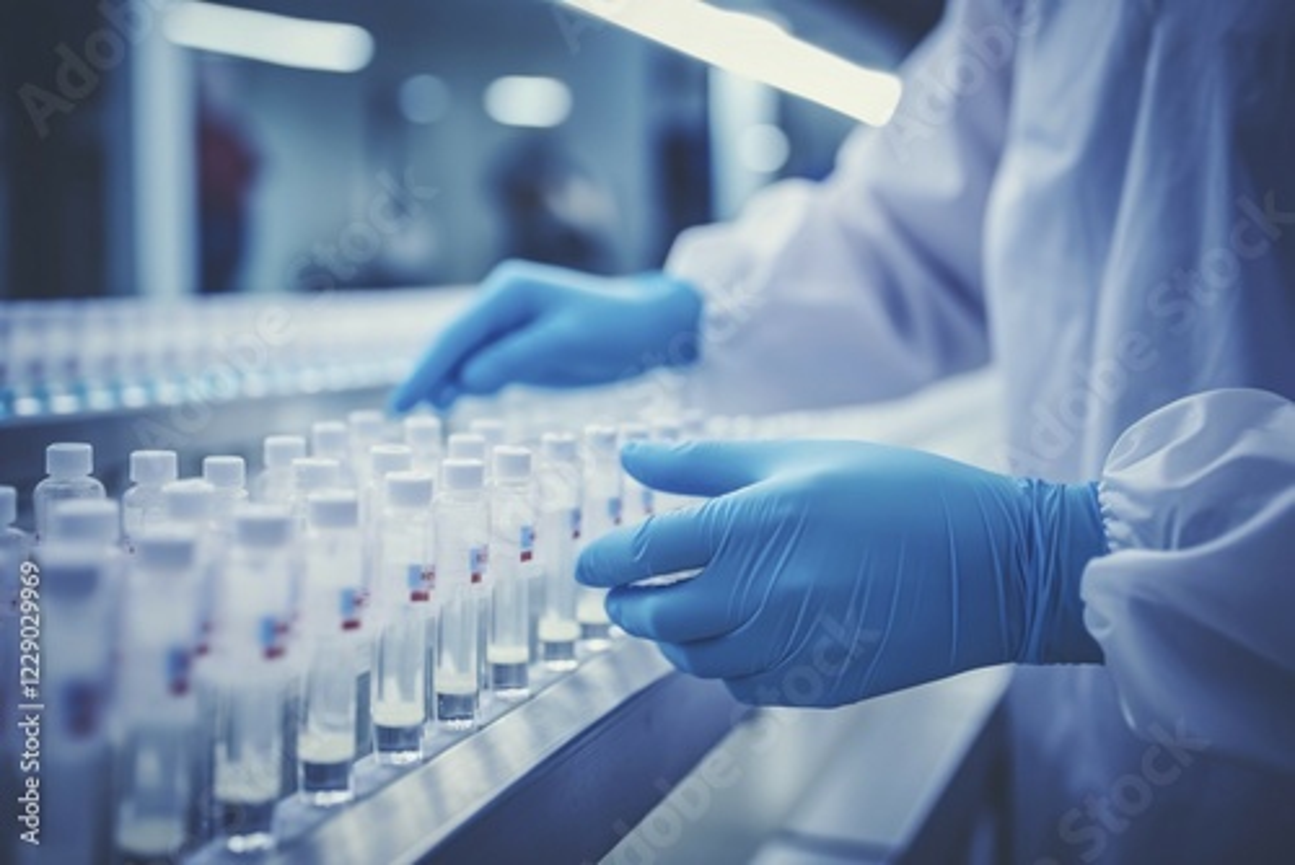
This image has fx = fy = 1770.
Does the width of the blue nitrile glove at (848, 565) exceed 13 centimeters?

Nope.

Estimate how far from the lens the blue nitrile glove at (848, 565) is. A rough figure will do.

About 60 centimeters.

